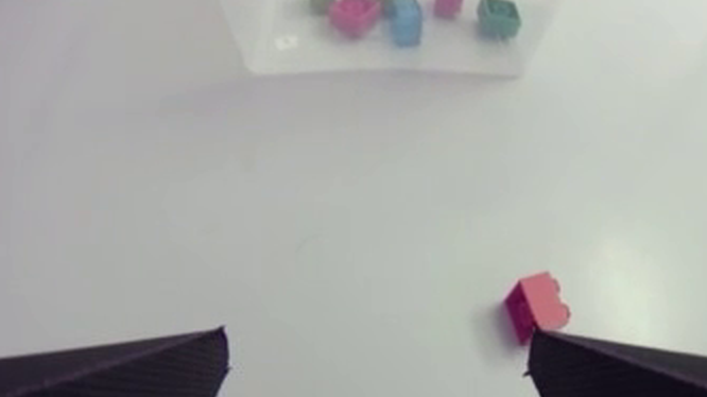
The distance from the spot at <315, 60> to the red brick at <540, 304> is 0.246 m.
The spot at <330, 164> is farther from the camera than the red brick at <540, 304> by 0.089 m.
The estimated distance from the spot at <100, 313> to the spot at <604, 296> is 0.320 m.
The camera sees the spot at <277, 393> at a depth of 0.247 m.
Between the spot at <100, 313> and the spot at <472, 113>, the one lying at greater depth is the spot at <472, 113>.
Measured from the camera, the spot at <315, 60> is 0.366 m away.
